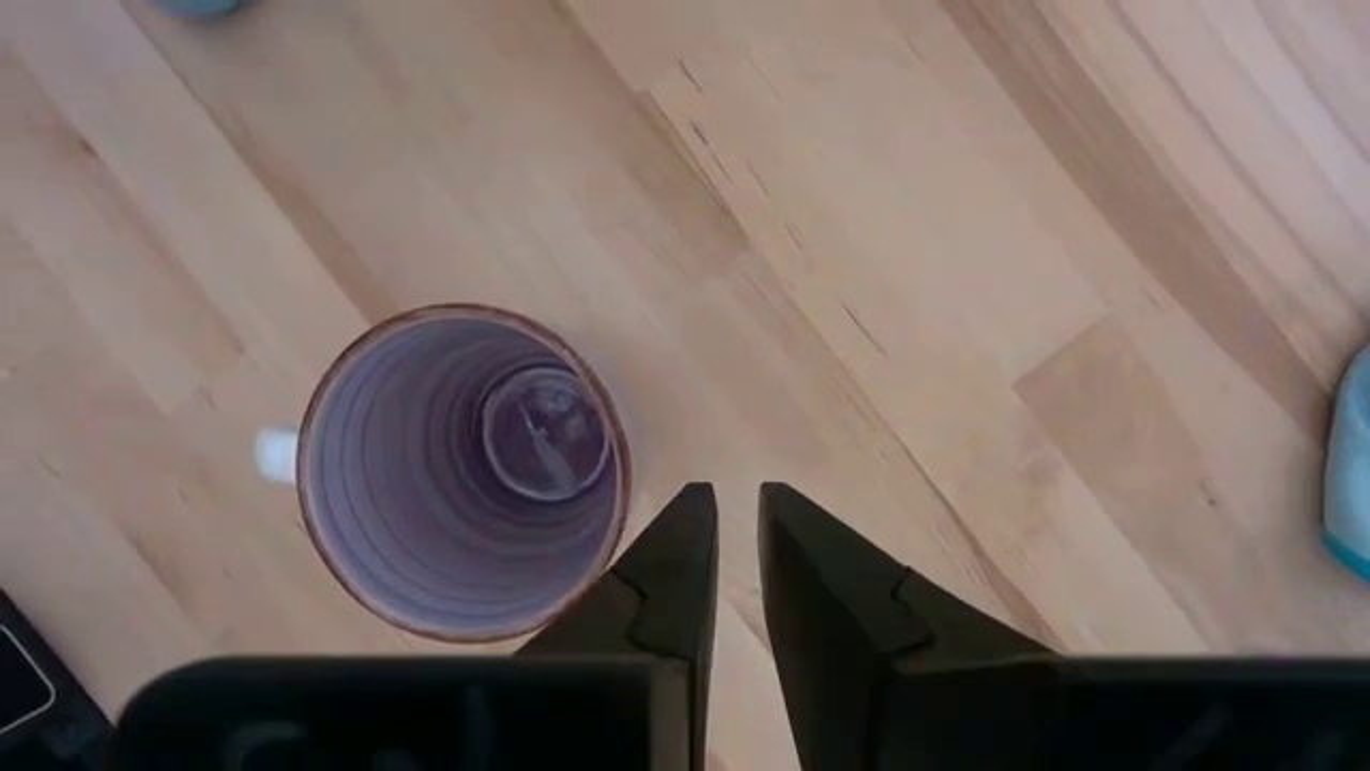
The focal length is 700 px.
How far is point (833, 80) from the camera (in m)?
0.267
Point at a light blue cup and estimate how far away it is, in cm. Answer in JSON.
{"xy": [1349, 450], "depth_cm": 25.6}
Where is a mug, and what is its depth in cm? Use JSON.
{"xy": [454, 457], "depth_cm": 24.8}
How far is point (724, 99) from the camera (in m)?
0.269
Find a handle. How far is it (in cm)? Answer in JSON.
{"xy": [279, 440], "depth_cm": 28.1}
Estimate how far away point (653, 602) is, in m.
0.067
